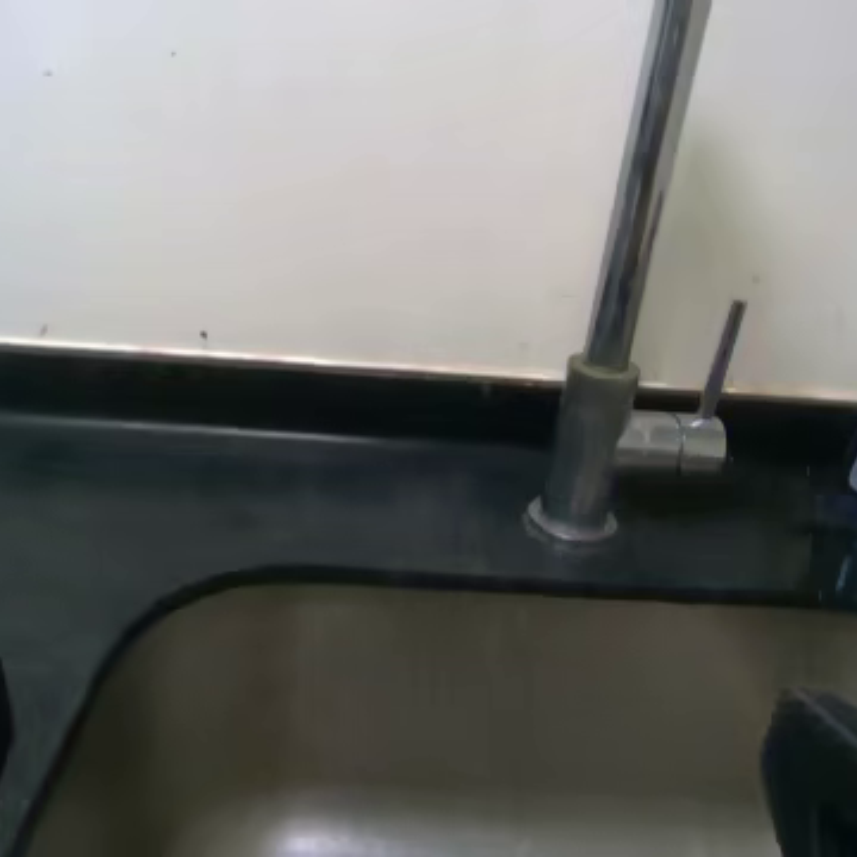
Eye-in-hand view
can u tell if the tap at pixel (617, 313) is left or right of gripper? Right, that's it.
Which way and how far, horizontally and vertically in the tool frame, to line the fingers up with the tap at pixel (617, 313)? It's 105 millimetres right and 50 millimetres down in the gripper's frame.
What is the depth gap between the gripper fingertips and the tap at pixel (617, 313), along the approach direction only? Around 292 millimetres to go.
